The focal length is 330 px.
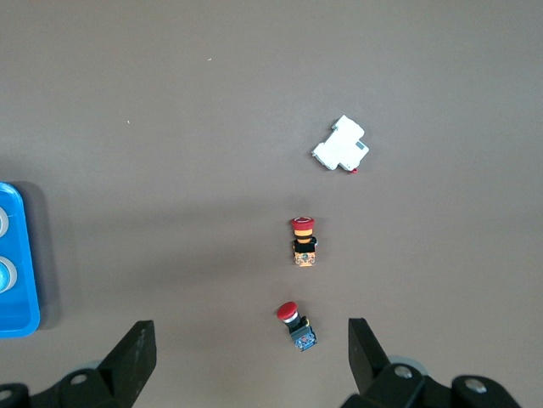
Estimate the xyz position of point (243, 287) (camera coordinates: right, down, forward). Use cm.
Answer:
(-5.2, 14.3, 57.3)

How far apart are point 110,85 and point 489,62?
24.08 inches

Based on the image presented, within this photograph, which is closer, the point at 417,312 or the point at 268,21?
the point at 268,21

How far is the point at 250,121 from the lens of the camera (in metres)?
0.536

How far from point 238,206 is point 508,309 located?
20.10 inches

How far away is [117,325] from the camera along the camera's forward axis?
583mm

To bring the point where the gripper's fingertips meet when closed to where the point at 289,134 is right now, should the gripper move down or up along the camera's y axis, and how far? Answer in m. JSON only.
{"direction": "up", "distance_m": 0.175}

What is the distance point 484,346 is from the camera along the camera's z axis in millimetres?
586

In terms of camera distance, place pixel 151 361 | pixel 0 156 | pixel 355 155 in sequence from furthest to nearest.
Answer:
pixel 0 156, pixel 355 155, pixel 151 361

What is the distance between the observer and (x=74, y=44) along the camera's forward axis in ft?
1.708

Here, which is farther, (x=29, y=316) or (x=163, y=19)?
(x=29, y=316)

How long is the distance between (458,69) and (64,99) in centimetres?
64.1

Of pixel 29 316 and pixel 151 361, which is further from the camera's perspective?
pixel 29 316

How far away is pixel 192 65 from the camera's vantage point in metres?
0.525

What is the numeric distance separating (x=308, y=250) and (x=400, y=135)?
0.791ft

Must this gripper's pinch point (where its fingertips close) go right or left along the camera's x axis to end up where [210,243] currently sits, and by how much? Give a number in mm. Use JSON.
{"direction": "left", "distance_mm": 96}

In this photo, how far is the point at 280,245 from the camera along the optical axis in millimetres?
562

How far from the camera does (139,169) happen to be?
546 millimetres

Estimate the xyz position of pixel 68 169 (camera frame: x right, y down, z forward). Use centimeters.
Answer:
(-34.4, -6.0, 54.6)

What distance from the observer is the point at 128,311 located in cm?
57.9

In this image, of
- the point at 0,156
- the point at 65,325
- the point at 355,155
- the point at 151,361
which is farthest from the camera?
the point at 65,325

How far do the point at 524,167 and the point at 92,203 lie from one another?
0.731 m

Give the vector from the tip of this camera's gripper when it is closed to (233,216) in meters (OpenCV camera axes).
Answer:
(-0.056, -0.041, 0.392)

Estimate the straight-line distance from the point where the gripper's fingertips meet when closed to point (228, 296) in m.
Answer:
0.428

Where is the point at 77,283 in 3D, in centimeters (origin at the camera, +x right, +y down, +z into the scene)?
(-34.5, 13.7, 57.3)

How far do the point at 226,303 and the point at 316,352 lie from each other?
185 millimetres

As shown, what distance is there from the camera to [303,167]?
54.5 cm
